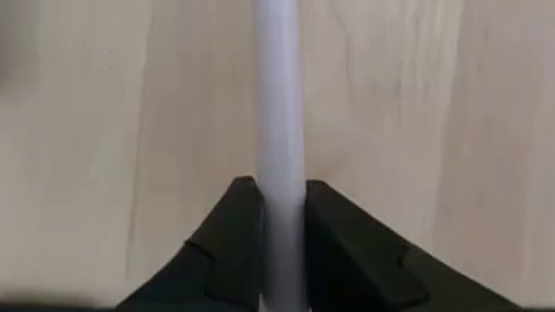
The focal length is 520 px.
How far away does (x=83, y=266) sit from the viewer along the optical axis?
152 mm

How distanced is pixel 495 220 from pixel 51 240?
13.6cm

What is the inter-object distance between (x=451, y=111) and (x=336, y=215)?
0.090 meters

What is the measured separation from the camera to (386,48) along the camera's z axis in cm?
15.8

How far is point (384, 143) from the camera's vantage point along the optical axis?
16.2 centimetres

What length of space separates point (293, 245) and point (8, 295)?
4.09 inches

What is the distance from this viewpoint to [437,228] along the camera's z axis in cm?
16.8

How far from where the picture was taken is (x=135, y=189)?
152 mm

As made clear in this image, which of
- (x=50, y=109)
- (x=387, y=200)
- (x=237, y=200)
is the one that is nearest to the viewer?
(x=237, y=200)

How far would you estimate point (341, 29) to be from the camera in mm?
155

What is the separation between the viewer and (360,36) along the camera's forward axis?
6.13 inches

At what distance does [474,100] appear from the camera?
16.4cm

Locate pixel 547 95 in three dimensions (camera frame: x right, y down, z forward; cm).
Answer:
(8.4, -1.9, 16.8)

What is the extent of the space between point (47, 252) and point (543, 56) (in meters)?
0.162

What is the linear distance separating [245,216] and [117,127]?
0.077m

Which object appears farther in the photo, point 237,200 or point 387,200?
point 387,200

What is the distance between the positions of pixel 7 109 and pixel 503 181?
0.499 feet

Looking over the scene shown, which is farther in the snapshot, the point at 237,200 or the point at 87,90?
the point at 87,90

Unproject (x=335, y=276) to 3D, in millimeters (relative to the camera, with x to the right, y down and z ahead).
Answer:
(8, 18, 80)

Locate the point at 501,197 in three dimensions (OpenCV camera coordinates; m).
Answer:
(0.069, 0.013, 0.170)

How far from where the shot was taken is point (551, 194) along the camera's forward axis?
6.80 inches

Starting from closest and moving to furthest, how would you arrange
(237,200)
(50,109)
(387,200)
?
(237,200) → (50,109) → (387,200)
